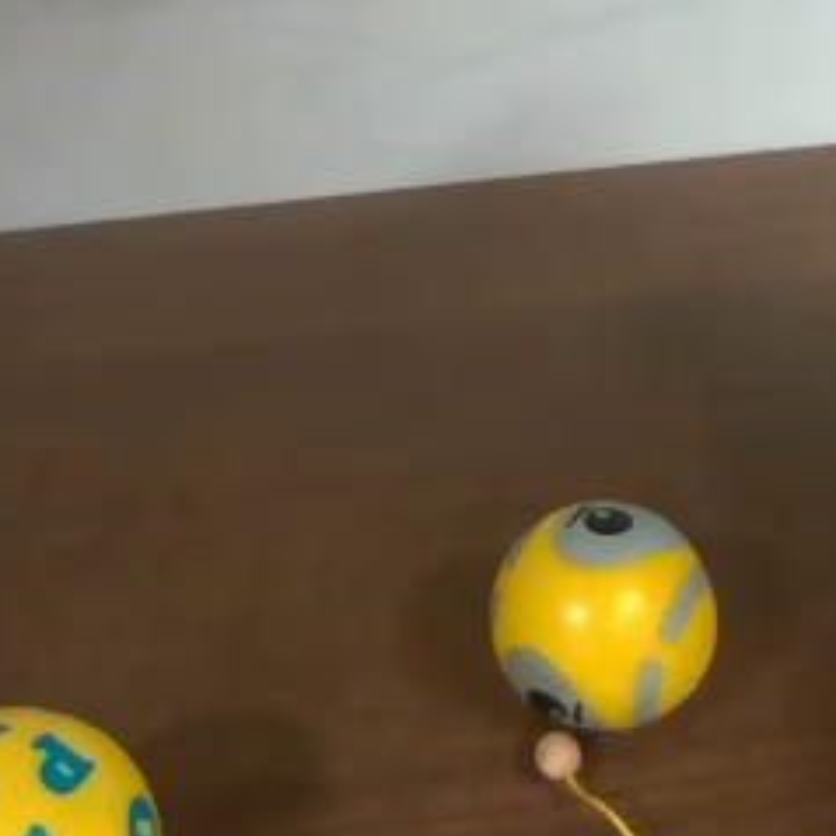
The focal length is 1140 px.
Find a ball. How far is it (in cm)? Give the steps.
Position in the image: (603, 599)
Opposite edges: (605, 501), (605, 729)
Span in pixels = 729 - 501 = 228 px
True span: about 5.5 cm
Depth = focal length * true span / span in pixels = 1140 * 5.5 / 228 = 27.5 cm
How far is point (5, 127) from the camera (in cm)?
59.4
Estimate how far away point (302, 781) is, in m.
0.296
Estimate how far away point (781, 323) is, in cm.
46.9
